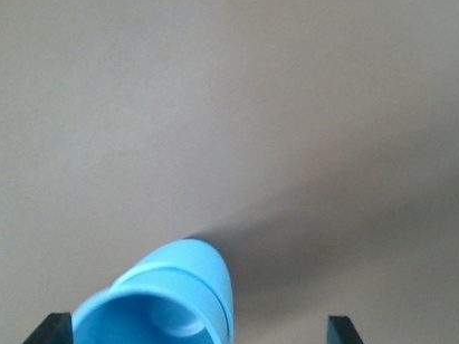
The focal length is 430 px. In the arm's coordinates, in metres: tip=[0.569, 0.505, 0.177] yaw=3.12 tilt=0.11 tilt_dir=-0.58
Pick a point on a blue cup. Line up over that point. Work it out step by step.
Blue cup: pixel (154, 334)
Going straight down, the gripper lands at: (238, 230)
Error right in the image ≈ -0.055 m
Error up in the image ≈ -0.061 m
Image right, in the arm's axes = (cos(yaw), sin(yaw)) = (cos(3.12), sin(3.12)) = (-1.000, 0.022)
Image up, in the arm's axes = (-sin(yaw), cos(yaw)) = (-0.022, -1.000)
Move = error right × image right + error up × image up = -0.055 × (-1.000, 0.022) + (-0.061) × (-0.022, -1.000) = (0.056, 0.060) m
Goal = tip + move = (0.569, 0.505) + (0.056, 0.060) = (0.625, 0.565) m
Distance to move = √(0.056² + 0.060²) = 0.082 m
Lined up before moving (within 0.02 m)? 0.082 ≥ 0.02, so no
